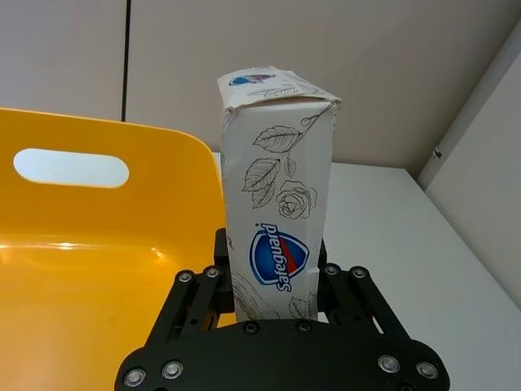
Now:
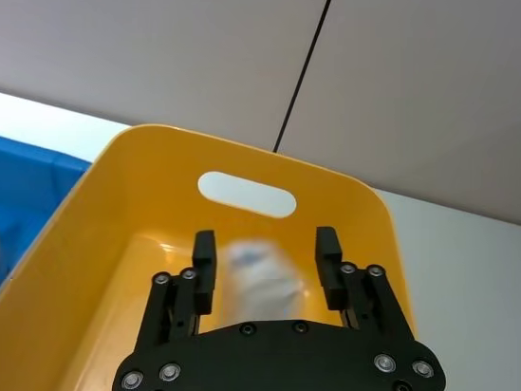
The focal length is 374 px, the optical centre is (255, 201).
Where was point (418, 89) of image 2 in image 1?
[242, 49]
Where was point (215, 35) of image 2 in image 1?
[19, 8]
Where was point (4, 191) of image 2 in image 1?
out of view
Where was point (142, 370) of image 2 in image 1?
on the gripper
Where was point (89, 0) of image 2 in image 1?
out of view
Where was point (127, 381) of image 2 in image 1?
on the gripper
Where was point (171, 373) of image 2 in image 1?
on the gripper
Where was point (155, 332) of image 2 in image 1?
on the gripper
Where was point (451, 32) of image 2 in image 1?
out of view
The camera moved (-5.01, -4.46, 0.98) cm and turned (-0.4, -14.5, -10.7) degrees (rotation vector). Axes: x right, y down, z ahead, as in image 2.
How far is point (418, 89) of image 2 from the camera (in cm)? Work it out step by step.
Same point in image 1: (242, 49)
Lens distortion: small
Without the rotation = (242, 49) rotated by (0.4, 14.5, 10.7) degrees = (368, 50)
Parallax in x = 368 − 418 = -50 px
Pixels from centre = 368 − 255 = 113 px
Depth = (focal length × move right − pixels from centre × move ahead) / parallax = (374 × (-5.01) − 113 × 0.98) / (-50) = (-1873.74 − 110.74) / (-50) = -1984.48 / (-50) = 39.7 cm
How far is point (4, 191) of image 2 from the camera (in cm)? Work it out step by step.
Same point in image 1: out of view, so can't triangulate
Depth by eye ≈ 30.2 cm
